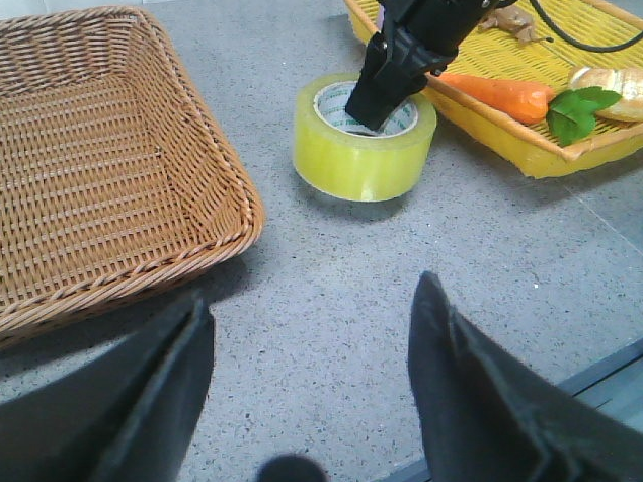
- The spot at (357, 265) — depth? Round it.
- 0.38 m
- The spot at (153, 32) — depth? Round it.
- 0.45 m
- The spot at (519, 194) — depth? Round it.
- 0.45 m
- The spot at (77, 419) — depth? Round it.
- 0.06 m
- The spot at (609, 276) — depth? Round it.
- 0.39 m
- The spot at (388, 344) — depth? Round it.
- 0.34 m
